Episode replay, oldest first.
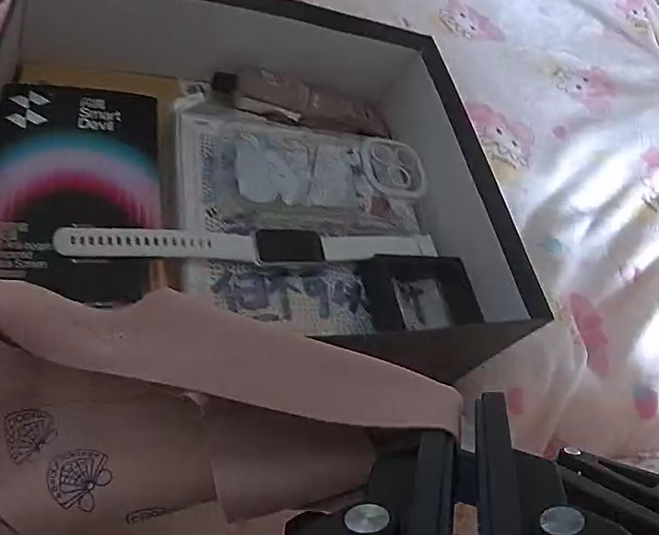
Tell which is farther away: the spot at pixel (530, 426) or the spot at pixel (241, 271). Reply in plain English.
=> It's the spot at pixel (530, 426).
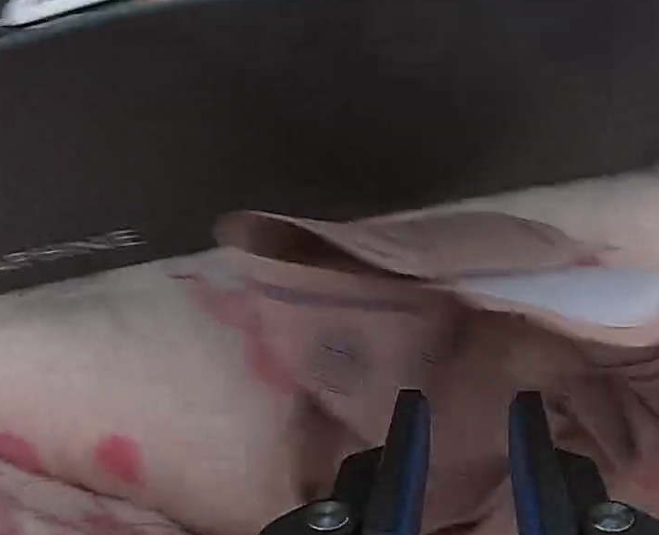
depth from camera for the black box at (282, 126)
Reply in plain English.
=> Looks like 14.3 cm.
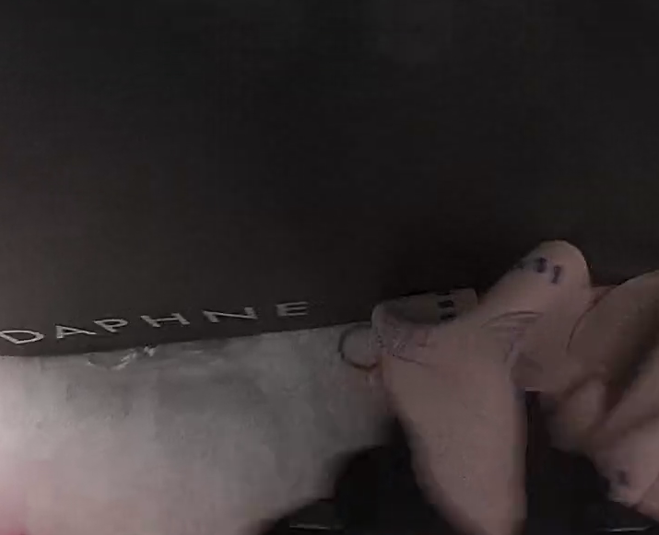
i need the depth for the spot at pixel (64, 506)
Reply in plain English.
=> 13.0 cm.
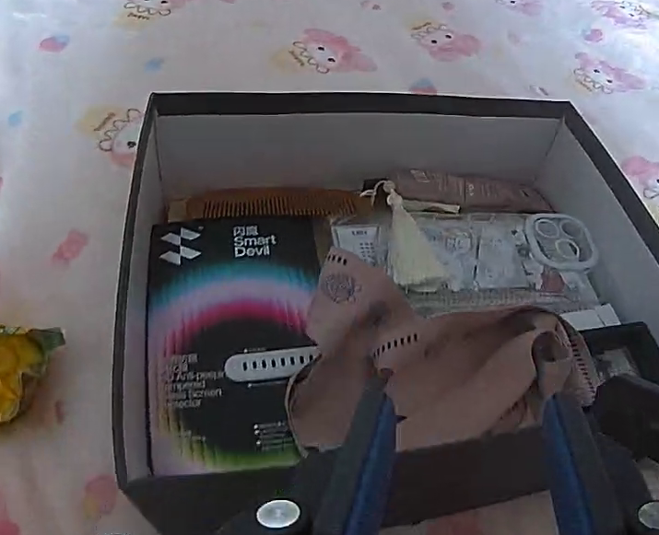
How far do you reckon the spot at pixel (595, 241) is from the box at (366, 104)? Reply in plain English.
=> Roughly 18.4 cm.
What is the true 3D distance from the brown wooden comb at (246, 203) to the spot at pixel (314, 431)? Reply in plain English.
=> They're about 17.7 cm apart.
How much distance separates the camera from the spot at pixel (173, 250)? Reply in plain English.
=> Its depth is about 33.7 cm.
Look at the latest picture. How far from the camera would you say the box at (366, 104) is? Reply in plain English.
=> The box at (366, 104) sits about 35.8 cm away.
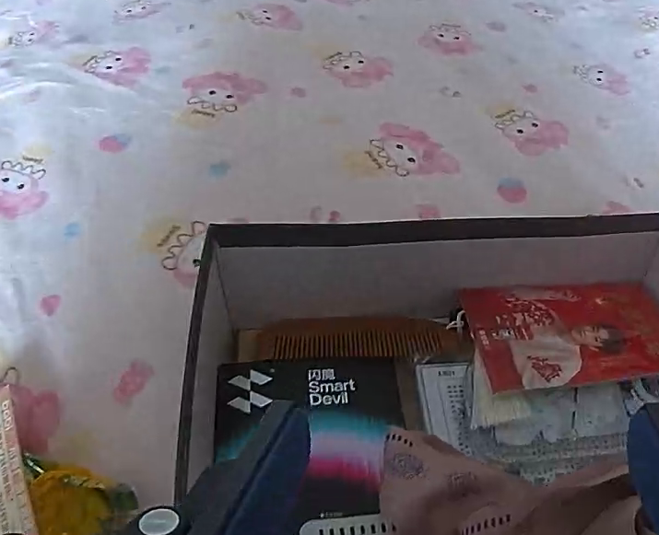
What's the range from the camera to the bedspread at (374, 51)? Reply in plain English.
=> The camera is 62.3 cm from the bedspread at (374, 51).
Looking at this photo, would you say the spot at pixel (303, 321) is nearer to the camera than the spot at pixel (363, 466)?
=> No.
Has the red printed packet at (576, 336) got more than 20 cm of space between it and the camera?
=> Yes.
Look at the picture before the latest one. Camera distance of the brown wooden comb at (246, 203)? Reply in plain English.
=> Depth: 38.2 cm.
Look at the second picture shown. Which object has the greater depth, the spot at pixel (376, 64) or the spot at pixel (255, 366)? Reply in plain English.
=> The spot at pixel (255, 366) is the farther one.
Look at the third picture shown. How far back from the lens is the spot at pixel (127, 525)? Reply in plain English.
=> 13.0 cm.
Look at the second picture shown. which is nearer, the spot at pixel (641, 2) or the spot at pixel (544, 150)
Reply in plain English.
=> The spot at pixel (641, 2) is closest.
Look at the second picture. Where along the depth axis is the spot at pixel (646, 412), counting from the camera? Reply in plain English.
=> Somewhere near 16.9 cm.
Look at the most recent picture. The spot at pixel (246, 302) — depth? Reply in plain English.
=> Its depth is about 31.7 cm.
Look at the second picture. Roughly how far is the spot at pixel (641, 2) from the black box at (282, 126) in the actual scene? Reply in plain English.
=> ~9.8 cm
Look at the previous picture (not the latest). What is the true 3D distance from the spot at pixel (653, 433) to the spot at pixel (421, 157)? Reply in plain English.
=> I get 30.6 cm.
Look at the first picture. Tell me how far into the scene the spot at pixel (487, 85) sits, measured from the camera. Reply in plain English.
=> That's 57.3 cm.
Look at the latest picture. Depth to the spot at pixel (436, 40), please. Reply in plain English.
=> Close to 66.0 cm.
